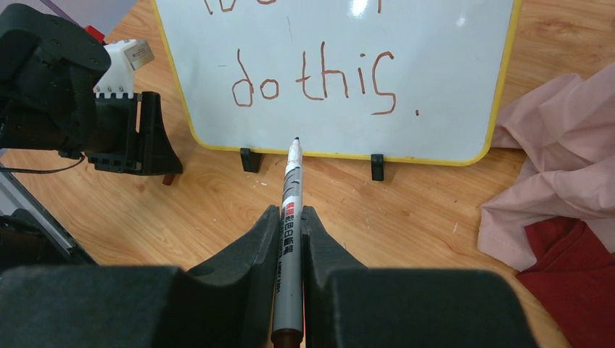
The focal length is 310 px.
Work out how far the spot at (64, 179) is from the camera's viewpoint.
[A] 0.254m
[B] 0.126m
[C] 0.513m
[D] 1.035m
[C]
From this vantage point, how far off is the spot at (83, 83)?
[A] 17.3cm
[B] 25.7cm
[B]
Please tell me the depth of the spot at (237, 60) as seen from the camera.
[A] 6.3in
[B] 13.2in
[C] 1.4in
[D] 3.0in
[B]
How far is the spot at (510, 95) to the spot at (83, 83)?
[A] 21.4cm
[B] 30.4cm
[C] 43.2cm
[C]
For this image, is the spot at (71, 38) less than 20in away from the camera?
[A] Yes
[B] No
[A]
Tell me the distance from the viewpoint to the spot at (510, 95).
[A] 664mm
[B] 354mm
[B]
